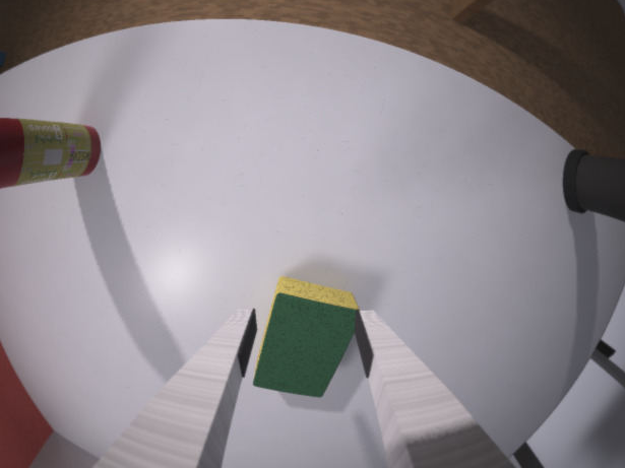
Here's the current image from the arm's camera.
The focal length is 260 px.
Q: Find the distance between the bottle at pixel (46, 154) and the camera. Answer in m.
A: 0.112 m
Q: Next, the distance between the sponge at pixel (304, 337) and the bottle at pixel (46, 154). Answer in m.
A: 0.260 m
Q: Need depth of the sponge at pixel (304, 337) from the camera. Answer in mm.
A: 197 mm
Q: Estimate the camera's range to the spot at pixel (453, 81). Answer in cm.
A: 18.6 cm
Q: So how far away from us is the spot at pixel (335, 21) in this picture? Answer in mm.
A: 825 mm
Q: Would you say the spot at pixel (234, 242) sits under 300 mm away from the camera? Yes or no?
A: yes
